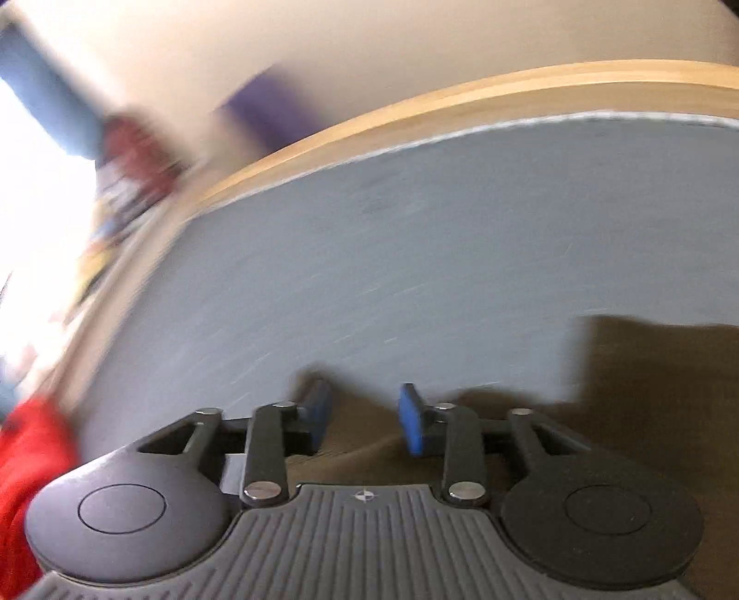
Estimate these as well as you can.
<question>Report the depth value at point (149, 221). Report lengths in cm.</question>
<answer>about 103.0 centimetres</answer>
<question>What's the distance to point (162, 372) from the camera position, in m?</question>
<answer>about 0.543 metres</answer>
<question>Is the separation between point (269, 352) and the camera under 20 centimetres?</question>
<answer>no</answer>
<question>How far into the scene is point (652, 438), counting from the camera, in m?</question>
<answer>about 0.113 metres</answer>
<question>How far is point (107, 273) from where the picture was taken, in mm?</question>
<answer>about 974 millimetres</answer>
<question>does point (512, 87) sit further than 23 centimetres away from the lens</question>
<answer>yes</answer>
